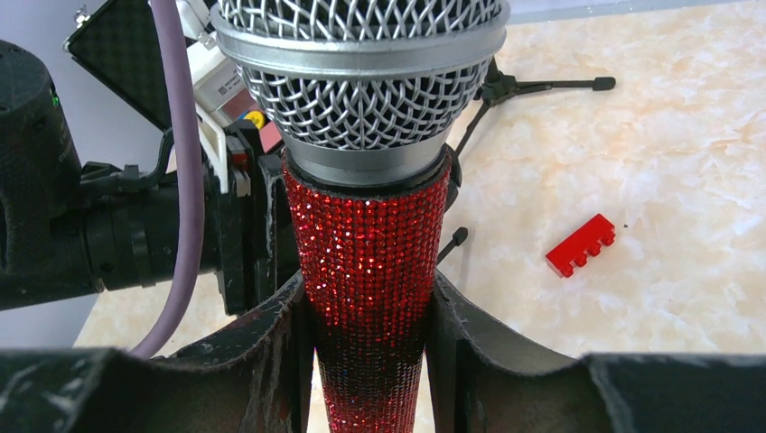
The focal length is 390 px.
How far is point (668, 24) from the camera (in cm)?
43.5
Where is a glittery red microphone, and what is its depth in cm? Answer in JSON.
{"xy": [362, 69], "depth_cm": 5.7}
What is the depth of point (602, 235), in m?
0.35
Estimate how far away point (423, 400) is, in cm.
39.9
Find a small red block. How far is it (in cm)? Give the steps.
Location: (594, 234)
Edge pixels: (553, 268), (611, 223)
Span in pixels = √((611 - 553)² + (268 - 223)²) = 73 px
Physical span ≈ 6.6 cm
Depth = focal length · physical span / span in pixels = 390 · 6.6 / 73 = 35.3 cm
